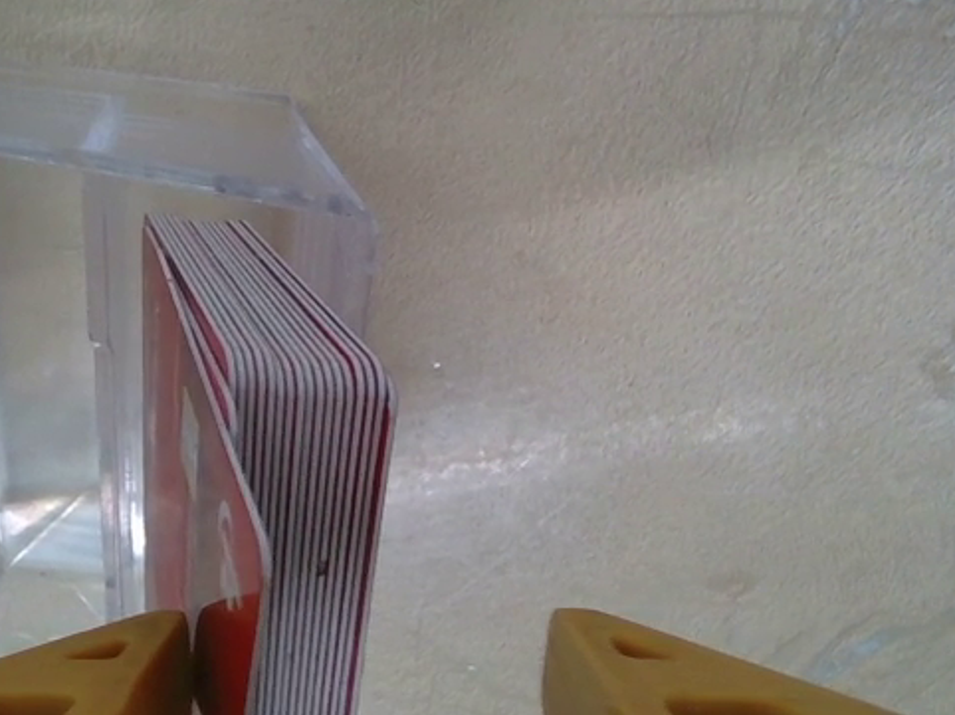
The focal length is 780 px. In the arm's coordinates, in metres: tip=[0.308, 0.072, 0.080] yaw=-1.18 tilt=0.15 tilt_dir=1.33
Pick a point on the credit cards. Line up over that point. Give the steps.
Credit cards: pixel (312, 549)
Spot straight below the gripper: (371, 646)
Gap right in the image: about -0.005 m
Gap up in the image: about 0.019 m
Image right, in the arm's axes = (cos(yaw), sin(yaw)) = (cos(-1.18), sin(-1.18)) = (0.381, -0.925)
Image up, in the arm's axes = (-sin(yaw), cos(yaw)) = (0.925, 0.381)
Move = gap right * image right + gap up * image up = -0.005 * (0.381, -0.925) + 0.019 * (0.925, 0.381) = (0.016, 0.012) m
Goal = tip + move = (0.308, 0.072) + (0.016, 0.012) = (0.324, 0.084) m
Length of the move = sqrt(0.016^2 + 0.012^2) = 0.02000 m
Already lined up (within 0.02 m)? 0.02000 >= 0.02, so no
